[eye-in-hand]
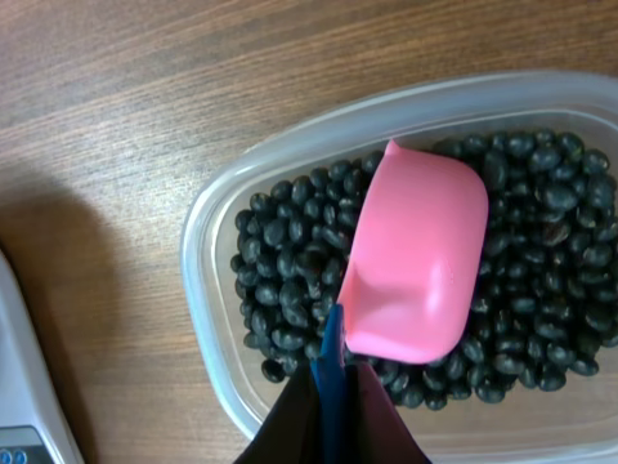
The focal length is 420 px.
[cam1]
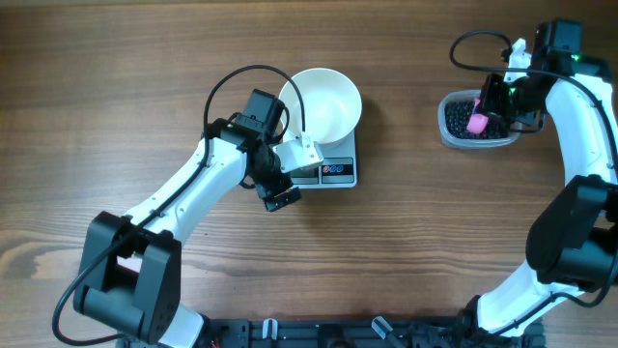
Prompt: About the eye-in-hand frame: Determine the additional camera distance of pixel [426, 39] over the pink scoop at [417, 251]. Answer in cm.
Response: 5.8 cm

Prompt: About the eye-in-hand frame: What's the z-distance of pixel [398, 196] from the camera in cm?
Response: 12.3 cm

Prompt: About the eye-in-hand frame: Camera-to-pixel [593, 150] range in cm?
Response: 12.8 cm

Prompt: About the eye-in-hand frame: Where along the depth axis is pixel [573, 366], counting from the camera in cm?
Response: 14.0 cm

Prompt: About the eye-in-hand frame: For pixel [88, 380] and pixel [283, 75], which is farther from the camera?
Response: pixel [88, 380]

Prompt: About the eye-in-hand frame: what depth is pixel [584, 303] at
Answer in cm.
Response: 13.9 cm

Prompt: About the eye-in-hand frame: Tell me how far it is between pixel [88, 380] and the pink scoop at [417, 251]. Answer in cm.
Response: 25.5 cm

